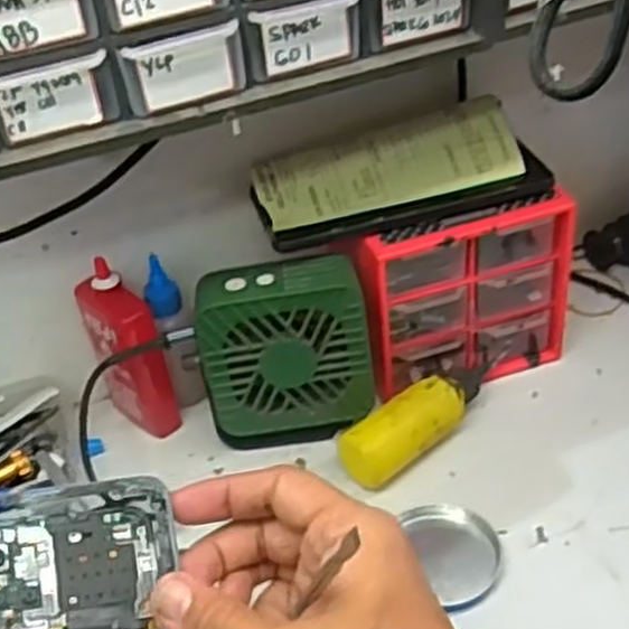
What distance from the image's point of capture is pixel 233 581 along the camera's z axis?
0.359m

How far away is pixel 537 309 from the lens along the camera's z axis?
0.574 meters

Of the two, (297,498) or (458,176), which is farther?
(458,176)

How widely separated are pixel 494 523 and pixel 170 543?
21.6 cm

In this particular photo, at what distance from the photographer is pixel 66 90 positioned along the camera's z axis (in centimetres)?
37.3

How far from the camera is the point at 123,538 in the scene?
35.2cm

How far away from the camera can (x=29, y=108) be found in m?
0.372

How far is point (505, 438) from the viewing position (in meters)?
0.542

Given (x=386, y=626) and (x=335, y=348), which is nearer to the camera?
(x=386, y=626)

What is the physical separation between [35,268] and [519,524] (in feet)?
1.046

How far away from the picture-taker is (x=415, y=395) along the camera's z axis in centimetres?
53.0

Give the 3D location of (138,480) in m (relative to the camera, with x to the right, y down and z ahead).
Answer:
(-0.071, 0.067, 0.358)

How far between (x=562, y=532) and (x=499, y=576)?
0.047 meters

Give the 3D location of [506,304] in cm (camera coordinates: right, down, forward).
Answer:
(12.4, -0.6, 58.6)

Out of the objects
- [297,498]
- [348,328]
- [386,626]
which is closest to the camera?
[386,626]

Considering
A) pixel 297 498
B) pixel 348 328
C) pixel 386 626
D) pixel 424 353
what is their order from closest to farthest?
pixel 386 626 → pixel 297 498 → pixel 348 328 → pixel 424 353

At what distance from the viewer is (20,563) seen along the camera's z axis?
0.336 meters

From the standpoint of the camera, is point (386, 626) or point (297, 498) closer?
point (386, 626)

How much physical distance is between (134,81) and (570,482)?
32.2cm

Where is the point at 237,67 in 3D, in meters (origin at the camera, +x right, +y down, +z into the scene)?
(-0.033, -0.106, 0.391)

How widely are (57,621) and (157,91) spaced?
0.217m

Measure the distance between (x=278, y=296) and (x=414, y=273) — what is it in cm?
9.4

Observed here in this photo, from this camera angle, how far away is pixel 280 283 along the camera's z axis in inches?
19.77
